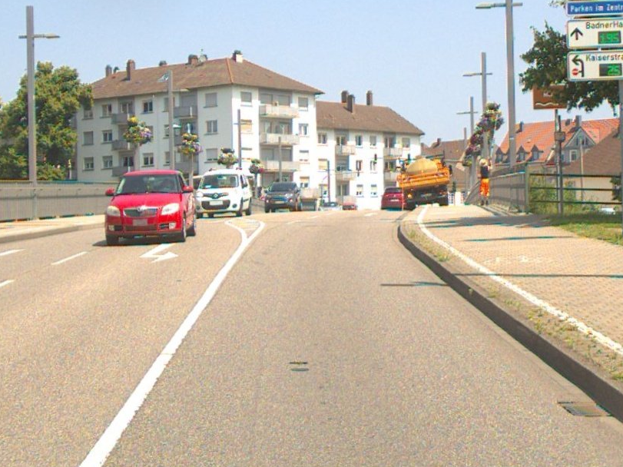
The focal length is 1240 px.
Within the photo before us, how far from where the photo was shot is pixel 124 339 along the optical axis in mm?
11599

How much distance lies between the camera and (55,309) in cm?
1434

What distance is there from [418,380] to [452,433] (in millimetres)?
1827

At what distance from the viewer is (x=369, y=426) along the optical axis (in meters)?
7.79

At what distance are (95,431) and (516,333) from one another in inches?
225

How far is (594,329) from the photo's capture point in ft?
36.6

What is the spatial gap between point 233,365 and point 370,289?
6.32 m

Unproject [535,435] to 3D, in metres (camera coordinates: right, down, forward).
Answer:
(1.37, 1.18, 7.62)

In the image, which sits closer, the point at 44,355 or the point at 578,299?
the point at 44,355

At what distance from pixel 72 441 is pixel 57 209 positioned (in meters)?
38.6

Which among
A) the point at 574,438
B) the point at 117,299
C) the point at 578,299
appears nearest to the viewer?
the point at 574,438

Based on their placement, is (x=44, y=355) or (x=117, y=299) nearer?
(x=44, y=355)

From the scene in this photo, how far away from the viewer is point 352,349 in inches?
436

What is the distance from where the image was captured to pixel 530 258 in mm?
18743

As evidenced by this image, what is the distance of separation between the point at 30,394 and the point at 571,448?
3.82 m

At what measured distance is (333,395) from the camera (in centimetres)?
884

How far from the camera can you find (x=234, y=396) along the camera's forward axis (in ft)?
29.2

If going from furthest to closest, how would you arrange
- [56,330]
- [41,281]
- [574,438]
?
[41,281] > [56,330] > [574,438]

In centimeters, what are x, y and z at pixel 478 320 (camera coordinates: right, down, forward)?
(177, 88, 1319)

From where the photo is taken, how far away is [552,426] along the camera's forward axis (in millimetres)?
7920

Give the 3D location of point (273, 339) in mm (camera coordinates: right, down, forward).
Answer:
(-363, 949, 11815)

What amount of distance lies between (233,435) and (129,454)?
2.46ft

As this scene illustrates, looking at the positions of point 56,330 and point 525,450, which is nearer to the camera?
point 525,450
